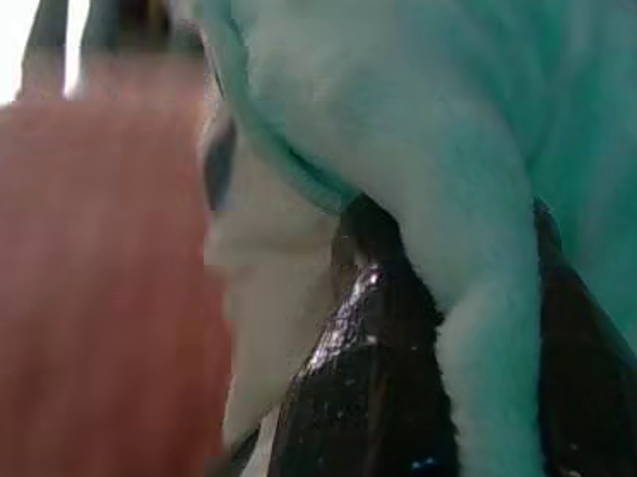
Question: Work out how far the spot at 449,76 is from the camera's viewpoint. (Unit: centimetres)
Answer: 8.1 cm

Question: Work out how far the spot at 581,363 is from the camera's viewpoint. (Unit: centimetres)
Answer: 5.8 cm

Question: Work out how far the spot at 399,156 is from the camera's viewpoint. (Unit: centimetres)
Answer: 7.0 cm

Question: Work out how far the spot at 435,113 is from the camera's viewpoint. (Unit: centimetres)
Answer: 7.2 cm

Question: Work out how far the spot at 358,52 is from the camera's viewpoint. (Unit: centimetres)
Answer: 8.4 cm

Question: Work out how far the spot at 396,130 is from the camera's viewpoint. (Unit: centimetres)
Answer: 7.2 cm

